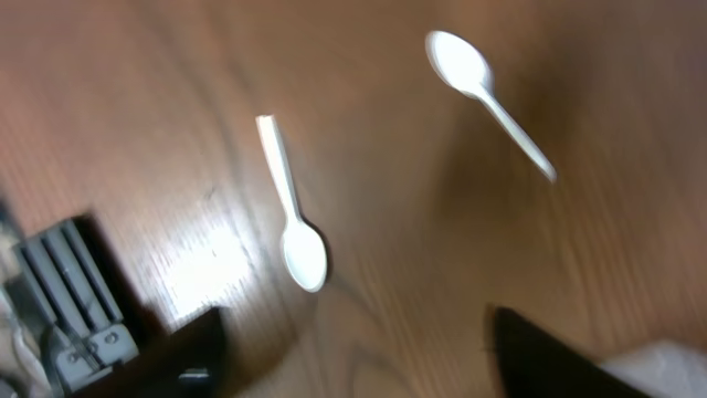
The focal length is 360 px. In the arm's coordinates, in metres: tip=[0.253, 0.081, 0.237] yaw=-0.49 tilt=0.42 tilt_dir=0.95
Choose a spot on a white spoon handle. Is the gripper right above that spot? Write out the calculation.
White spoon handle: pixel (271, 138)
Going straight down, the gripper lands at: (340, 224)
Offset right in the image ~ -0.067 m
Offset up in the image ~ 0.080 m
Image right, in the arm's axes = (cos(yaw), sin(yaw)) = (cos(-0.49), sin(-0.49)) = (0.882, -0.471)
Image up, in the arm's axes = (-sin(yaw), cos(yaw)) = (0.471, 0.882)
Move = offset right * image right + offset up * image up = -0.067 * (0.882, -0.471) + 0.080 * (0.471, 0.882) = (-0.021, 0.102) m
Target = tip + move = (0.253, 0.081) + (-0.021, 0.102) = (0.232, 0.183) m
Length of the move = sqrt((-0.021)**2 + 0.102**2) = 0.104 m
Lined up (within 0.02 m)? 0.104 >= 0.02, so no
